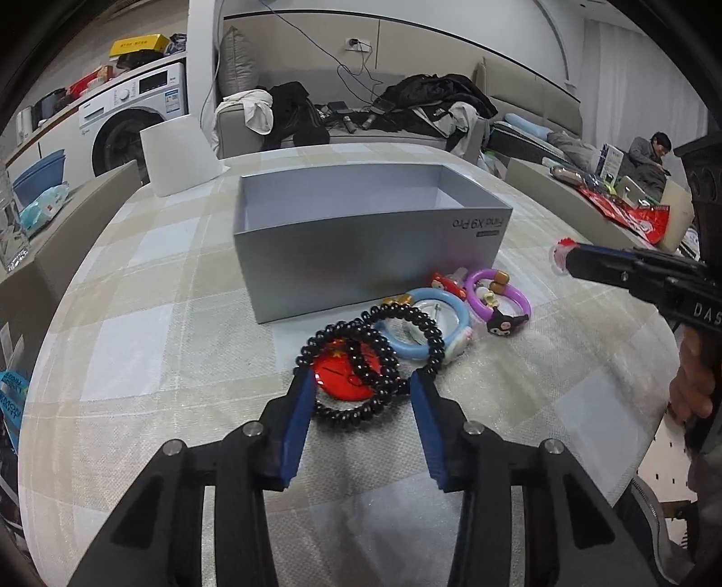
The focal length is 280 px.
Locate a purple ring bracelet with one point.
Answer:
(497, 296)

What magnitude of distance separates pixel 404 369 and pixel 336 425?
0.047 meters

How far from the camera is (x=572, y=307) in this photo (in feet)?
0.638

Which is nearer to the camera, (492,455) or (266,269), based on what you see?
(492,455)

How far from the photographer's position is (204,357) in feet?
0.467

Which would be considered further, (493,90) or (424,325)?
(493,90)

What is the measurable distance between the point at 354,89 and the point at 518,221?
1.537m

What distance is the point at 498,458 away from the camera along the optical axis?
61 mm

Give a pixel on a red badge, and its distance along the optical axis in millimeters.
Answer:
(343, 375), 134 millimeters

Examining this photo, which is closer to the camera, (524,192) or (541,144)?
(524,192)

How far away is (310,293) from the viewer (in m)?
0.161

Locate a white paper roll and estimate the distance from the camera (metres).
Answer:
[176,154], 0.296 metres

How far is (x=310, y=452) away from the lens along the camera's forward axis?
0.112 metres

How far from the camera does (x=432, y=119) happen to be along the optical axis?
45.88 inches

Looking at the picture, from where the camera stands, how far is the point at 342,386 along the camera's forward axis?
13.1 cm

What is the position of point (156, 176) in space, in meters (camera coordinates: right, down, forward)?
(-0.312, -0.201, 0.302)

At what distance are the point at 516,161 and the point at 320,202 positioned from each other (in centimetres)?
43.8

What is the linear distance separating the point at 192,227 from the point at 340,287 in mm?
204

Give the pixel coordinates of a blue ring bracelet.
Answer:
(463, 314)

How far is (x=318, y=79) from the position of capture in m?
1.212

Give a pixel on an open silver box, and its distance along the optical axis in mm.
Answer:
(361, 235), 144 mm

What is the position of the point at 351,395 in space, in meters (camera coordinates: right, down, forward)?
(-0.005, 0.041, 0.128)
